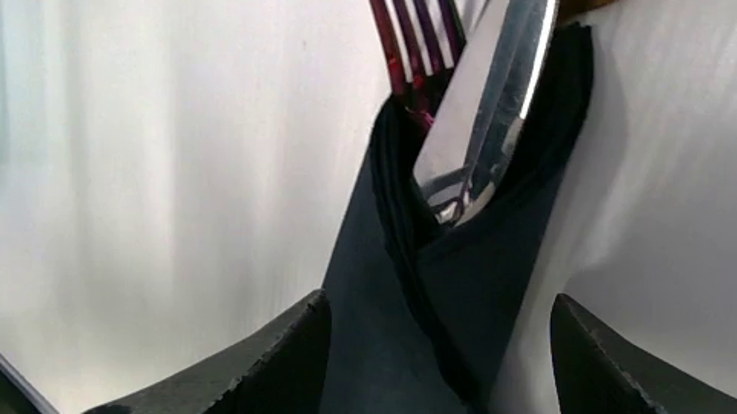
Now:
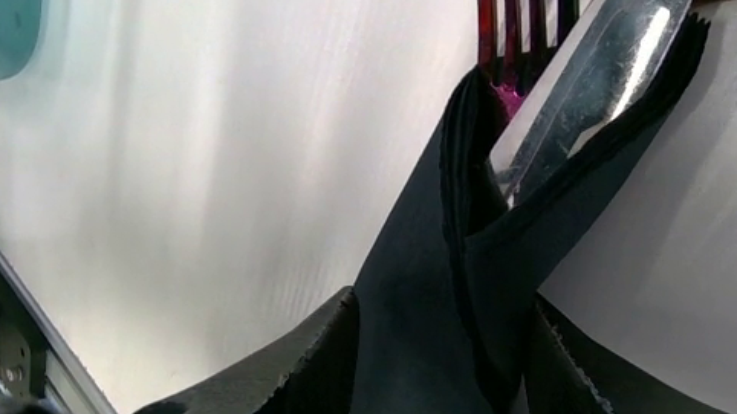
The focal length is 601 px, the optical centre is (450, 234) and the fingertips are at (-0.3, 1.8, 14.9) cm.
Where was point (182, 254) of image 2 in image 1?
[158, 301]
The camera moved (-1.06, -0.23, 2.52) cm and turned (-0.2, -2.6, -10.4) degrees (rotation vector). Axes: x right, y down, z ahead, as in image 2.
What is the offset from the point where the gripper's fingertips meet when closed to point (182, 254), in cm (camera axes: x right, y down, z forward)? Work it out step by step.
In image 1: (158, 301)
Lens distortion: small
With the camera's turn undone = (158, 301) rotated by (0.2, 2.6, 10.4) degrees = (184, 247)
Shift in y = 247 − 254 = -7 px, too small to triangulate
Depth by eye ≈ 25.4 cm
Right of the camera = (x − centre x) × depth ÷ focal length = (182 − 450) × 25.4 ÷ 601 = -11.3 cm
Down from the camera = (y − centre y) × depth ÷ focal length = (254 − 234) × 25.4 ÷ 601 = 0.8 cm
From the fingertips = (right, down, depth) − fingertips = (-11.3, 0.8, 25.4) − (-0.3, 1.8, 14.9) = (-11.0, -1.0, 10.5) cm
Between the fingers? no
